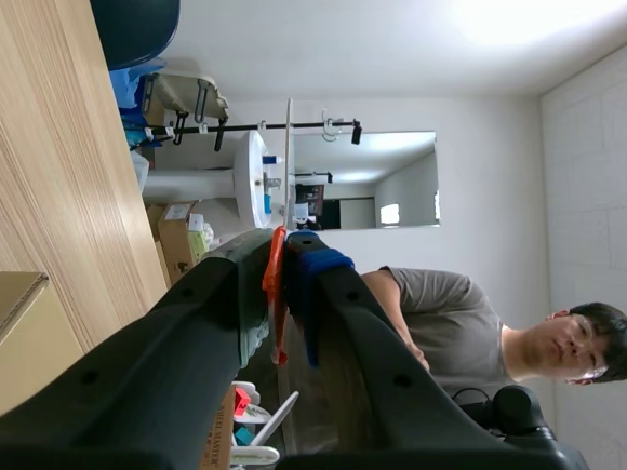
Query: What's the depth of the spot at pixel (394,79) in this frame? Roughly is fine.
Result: I'd estimate 2.19 m.
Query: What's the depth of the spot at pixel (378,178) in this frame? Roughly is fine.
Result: I'd estimate 2.68 m.
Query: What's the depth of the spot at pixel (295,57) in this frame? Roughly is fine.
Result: I'd estimate 1.92 m.
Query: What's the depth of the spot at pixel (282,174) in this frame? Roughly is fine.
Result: I'd estimate 2.46 m.
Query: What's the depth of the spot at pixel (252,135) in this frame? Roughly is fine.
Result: I'd estimate 2.15 m.
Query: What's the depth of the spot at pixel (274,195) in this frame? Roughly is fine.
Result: I'd estimate 2.46 m.
